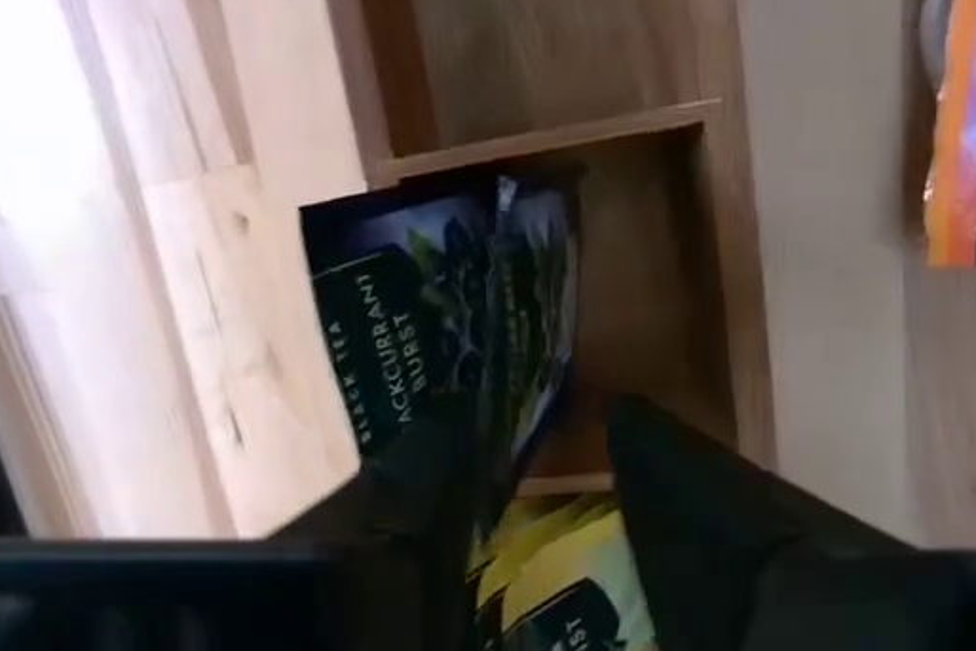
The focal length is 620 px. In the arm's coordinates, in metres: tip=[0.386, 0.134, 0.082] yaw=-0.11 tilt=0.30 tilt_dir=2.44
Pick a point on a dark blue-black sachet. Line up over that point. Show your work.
Dark blue-black sachet: pixel (439, 329)
Where the gripper would land: (597, 338)
Gap right in the picture ≈ -0.023 m
Gap up in the picture ≈ 0.015 m
Picture right, in the arm's axes = (cos(yaw), sin(yaw)) = (cos(-0.11), sin(-0.11)) = (0.994, -0.110)
Picture up, in the arm's axes = (-sin(yaw), cos(yaw)) = (0.110, 0.994)
Move = gap right · picture right + gap up · picture up = -0.023 · (0.994, -0.110) + 0.015 · (0.110, 0.994) = (-0.021, 0.017) m
Target = tip + move = (0.386, 0.134) + (-0.021, 0.017) = (0.365, 0.151) m
Distance to move = √((-0.021)² + 0.017²) = 0.027 m
Lined up already (within 0.02 m)? 0.027 ≥ 0.02, so no
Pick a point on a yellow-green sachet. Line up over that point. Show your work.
Yellow-green sachet: pixel (542, 585)
Where the gripper would land: (597, 338)
Gap right in the picture ≈ -0.004 m
Gap up in the picture ≈ -0.040 m
Picture right, in the arm's axes = (cos(yaw), sin(yaw)) = (cos(-0.11), sin(-0.11)) = (0.994, -0.110)
Picture up, in the arm's axes = (-sin(yaw), cos(yaw)) = (0.110, 0.994)
Move = gap right · picture right + gap up · picture up = -0.004 · (0.994, -0.110) + (-0.040) · (0.110, 0.994) = (-0.008, -0.039) m
Target = tip + move = (0.386, 0.134) + (-0.008, -0.039) = (0.378, 0.095) m
Distance to move = √((-0.008)² + (-0.039)²) = 0.040 m
Lined up already (within 0.02 m)? 0.040 ≥ 0.02, so no
